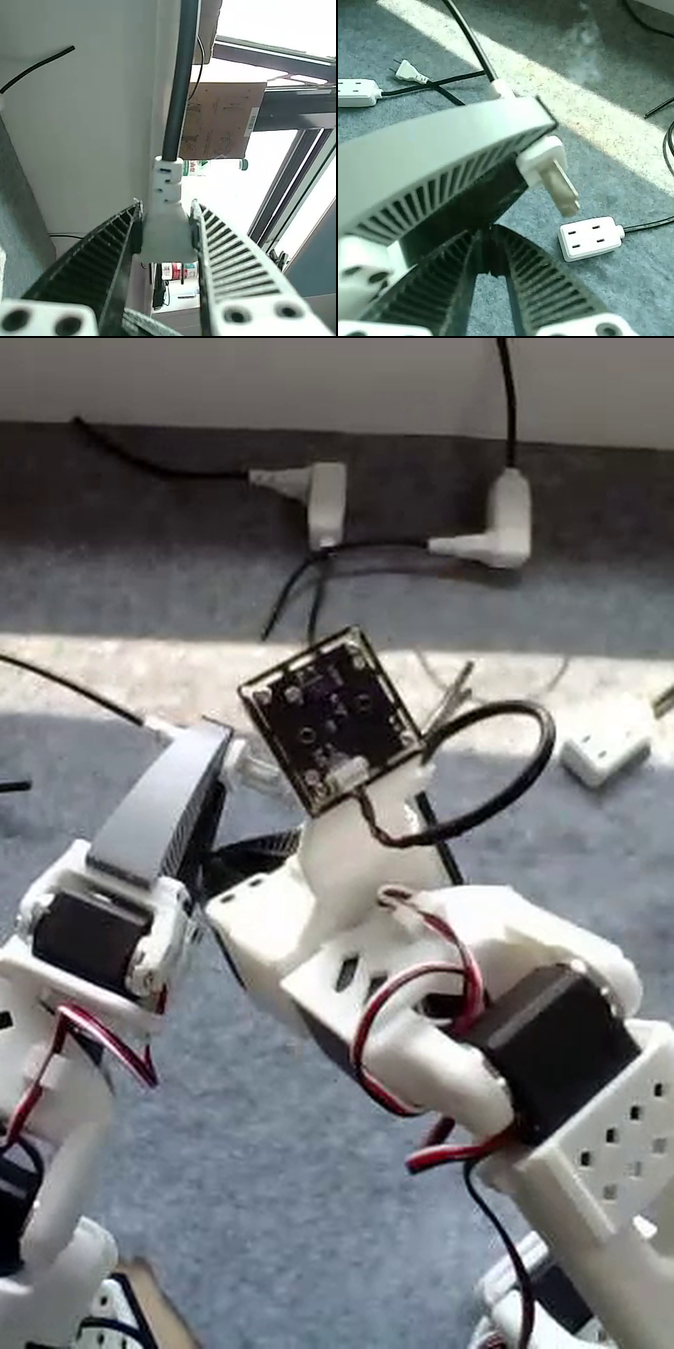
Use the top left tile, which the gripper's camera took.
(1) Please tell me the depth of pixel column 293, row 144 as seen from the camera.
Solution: 98.1 cm
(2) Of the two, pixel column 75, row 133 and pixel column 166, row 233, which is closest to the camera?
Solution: pixel column 166, row 233
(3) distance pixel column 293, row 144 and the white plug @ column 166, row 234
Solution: 94.5 cm
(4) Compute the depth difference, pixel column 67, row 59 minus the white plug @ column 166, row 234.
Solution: 30.7 cm
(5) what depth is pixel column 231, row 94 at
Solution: 56.6 cm
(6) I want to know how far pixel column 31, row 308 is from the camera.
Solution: 7.3 cm
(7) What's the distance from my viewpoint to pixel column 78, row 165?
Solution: 58.8 cm
